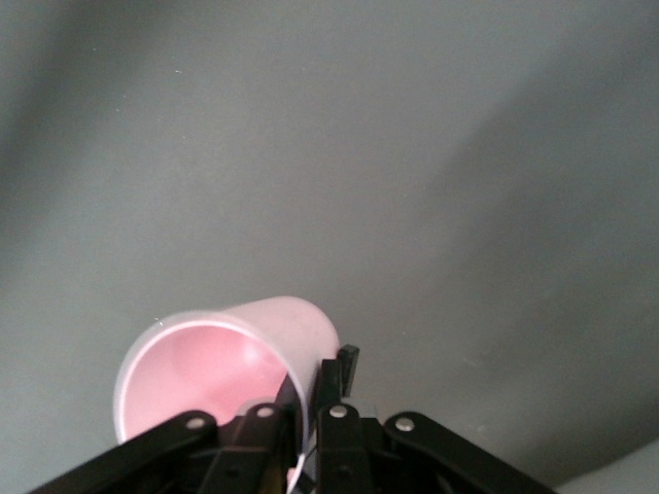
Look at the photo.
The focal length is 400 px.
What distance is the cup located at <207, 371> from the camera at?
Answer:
18.5 centimeters
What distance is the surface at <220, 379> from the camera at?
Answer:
19.0 centimeters
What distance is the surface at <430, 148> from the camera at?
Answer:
52.0 centimeters
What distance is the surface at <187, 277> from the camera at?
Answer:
62.5 centimeters
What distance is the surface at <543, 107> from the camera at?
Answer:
48.8 centimeters
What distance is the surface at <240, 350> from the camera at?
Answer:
20.5 centimeters
